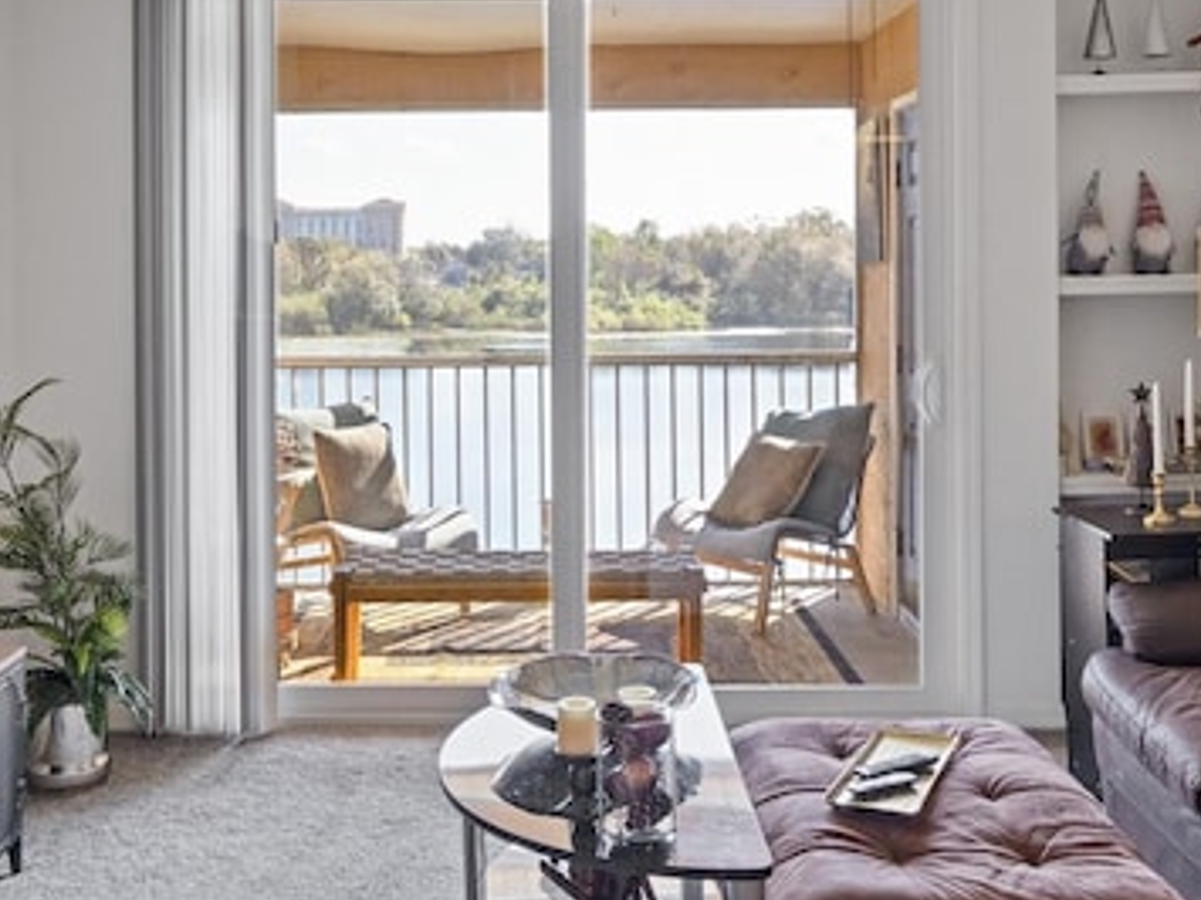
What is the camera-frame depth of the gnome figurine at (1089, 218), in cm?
408.6
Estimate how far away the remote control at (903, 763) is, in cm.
240.4
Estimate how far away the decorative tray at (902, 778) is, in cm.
237.5
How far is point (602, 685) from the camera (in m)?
2.566
